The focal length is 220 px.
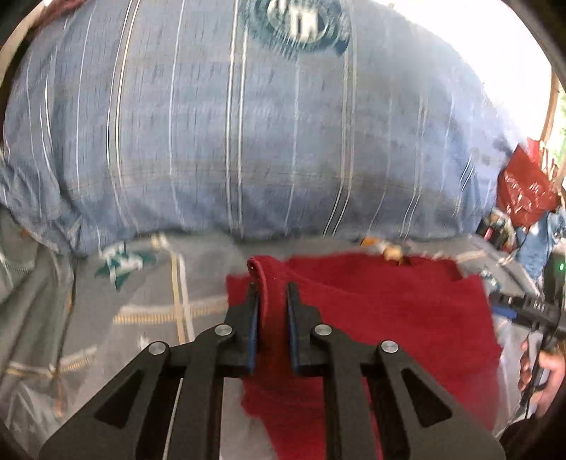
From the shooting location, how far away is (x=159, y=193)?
22.4cm

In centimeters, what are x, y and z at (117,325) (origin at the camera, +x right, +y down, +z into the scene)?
(-15.4, 9.2, 16.2)

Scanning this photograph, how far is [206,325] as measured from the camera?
197mm

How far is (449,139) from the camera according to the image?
0.941 ft

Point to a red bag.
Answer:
(523, 188)

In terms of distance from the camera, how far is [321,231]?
12.75 inches

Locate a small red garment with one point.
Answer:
(389, 318)

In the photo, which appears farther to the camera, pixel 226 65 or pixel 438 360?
pixel 226 65

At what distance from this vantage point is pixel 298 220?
300 millimetres

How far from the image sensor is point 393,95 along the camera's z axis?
24.5 cm

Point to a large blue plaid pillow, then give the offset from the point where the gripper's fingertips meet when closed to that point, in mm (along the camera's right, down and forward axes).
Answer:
(248, 124), offset (-27, -157, 94)

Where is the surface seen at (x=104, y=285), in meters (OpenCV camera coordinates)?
(-0.215, 0.067, 0.213)

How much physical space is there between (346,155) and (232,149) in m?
0.147

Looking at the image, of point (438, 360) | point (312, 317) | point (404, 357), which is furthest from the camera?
point (438, 360)

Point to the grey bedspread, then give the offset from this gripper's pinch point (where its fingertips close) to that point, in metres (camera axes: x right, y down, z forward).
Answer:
(169, 283), offset (-0.116, 0.023, 0.092)

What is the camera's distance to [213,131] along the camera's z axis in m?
0.218

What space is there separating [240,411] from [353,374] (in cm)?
14.7

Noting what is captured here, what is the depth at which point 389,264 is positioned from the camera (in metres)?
0.252

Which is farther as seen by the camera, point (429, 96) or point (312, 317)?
point (429, 96)

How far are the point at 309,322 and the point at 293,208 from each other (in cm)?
21.2
